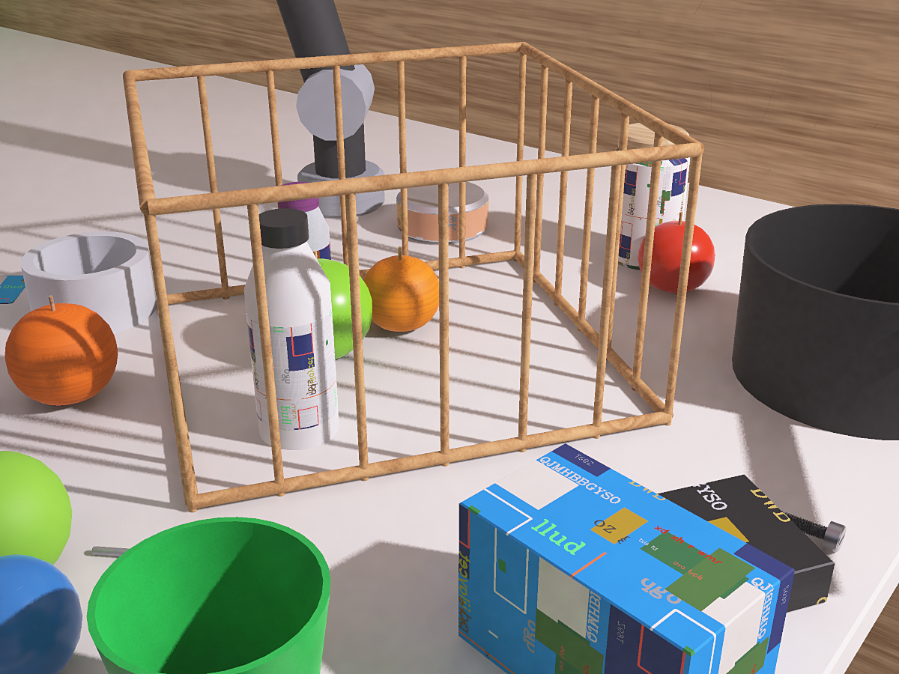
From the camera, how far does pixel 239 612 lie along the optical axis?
45.0 centimetres

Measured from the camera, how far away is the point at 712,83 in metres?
1.020

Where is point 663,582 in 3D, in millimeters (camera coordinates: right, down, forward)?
(86, 99, 416)

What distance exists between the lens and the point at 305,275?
599mm

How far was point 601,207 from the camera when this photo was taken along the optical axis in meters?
1.013

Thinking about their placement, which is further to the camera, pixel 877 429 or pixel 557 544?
pixel 877 429

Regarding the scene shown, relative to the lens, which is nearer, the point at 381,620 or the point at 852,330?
the point at 381,620

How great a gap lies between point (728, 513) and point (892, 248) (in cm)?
31.7

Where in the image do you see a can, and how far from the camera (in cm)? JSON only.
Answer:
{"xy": [428, 213], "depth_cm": 91.6}

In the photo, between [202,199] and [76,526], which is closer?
[202,199]

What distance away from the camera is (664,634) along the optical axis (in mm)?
390

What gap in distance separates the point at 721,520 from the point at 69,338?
412 mm

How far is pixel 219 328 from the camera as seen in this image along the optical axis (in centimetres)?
78.8

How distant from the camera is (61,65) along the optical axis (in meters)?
1.544

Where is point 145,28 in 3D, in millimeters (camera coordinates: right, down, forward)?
(-455, -463, 1548)

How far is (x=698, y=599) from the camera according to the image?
1.334 ft

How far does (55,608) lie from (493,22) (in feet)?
2.867

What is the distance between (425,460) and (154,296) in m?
0.313
